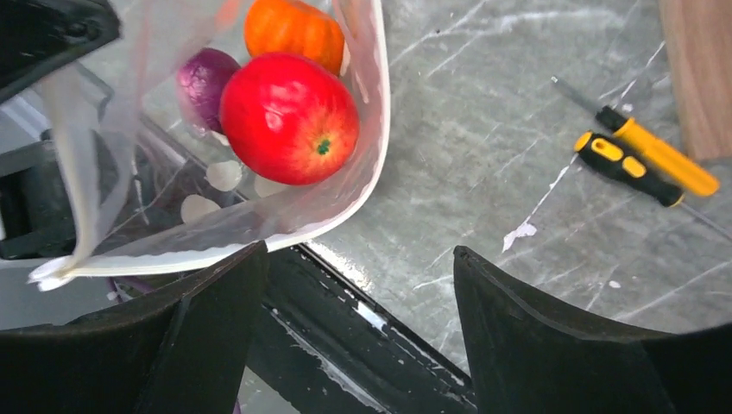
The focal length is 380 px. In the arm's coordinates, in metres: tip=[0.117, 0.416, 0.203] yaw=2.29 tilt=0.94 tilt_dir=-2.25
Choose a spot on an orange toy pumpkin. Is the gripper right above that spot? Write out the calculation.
Orange toy pumpkin: at (288, 28)
Spot straight below the gripper: (415, 237)
Error right in the image ≈ -0.081 m
Error up in the image ≈ 0.155 m
Image right, in the arm's axes = (cos(yaw), sin(yaw)) = (cos(2.29), sin(2.29)) = (-0.659, 0.752)
Image up, in the arm's axes = (-sin(yaw), cos(yaw)) = (-0.752, -0.659)
Move = error right · image right + error up · image up = -0.081 · (-0.659, 0.752) + 0.155 · (-0.752, -0.659) = (-0.063, -0.163) m
New position = tip + move = (0.117, 0.416) + (-0.063, -0.163) = (0.054, 0.253) m
Length of the move = √((-0.063)² + (-0.163)²) = 0.175 m
Lined up (within 0.02 m)? 0.175 ≥ 0.02, so no
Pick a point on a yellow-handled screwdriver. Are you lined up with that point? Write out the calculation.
Yellow-handled screwdriver: at (606, 154)
Spot straight below the gripper: (415, 237)
Error right in the image ≈ 0.147 m
Error up in the image ≈ 0.063 m
Image right, in the arm's axes = (cos(yaw), sin(yaw)) = (cos(2.29), sin(2.29)) = (-0.659, 0.752)
Image up, in the arm's axes = (-sin(yaw), cos(yaw)) = (-0.752, -0.659)
Move = error right · image right + error up · image up = 0.147 · (-0.659, 0.752) + 0.063 · (-0.752, -0.659) = (-0.144, 0.069) m
New position = tip + move = (0.117, 0.416) + (-0.144, 0.069) = (-0.027, 0.485) m
Length of the move = √((-0.144)² + 0.069²) = 0.160 m
Lined up (within 0.02 m)? 0.160 ≥ 0.02, so no
